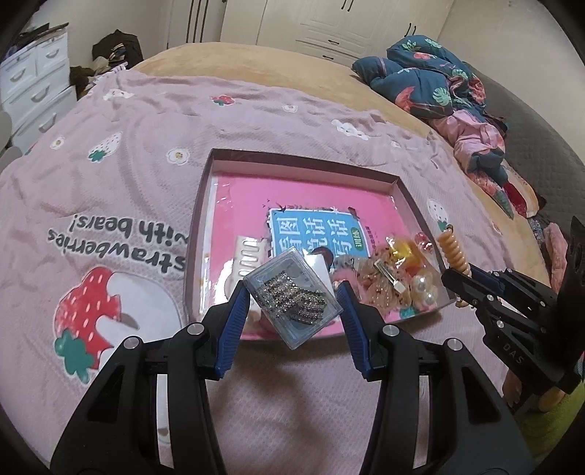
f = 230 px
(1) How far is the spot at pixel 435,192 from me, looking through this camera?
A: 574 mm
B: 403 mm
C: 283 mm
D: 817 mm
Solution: B: 403 mm
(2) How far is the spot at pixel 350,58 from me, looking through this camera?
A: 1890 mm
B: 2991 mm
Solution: A: 1890 mm
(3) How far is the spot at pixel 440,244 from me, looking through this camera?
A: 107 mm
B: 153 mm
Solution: B: 153 mm
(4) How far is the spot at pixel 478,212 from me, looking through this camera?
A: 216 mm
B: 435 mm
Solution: B: 435 mm
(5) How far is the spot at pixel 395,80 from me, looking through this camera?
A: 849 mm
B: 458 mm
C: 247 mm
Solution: A: 849 mm
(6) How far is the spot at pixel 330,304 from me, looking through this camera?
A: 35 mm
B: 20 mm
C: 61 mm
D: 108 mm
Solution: D: 108 mm
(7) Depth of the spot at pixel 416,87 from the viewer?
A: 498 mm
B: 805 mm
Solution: B: 805 mm
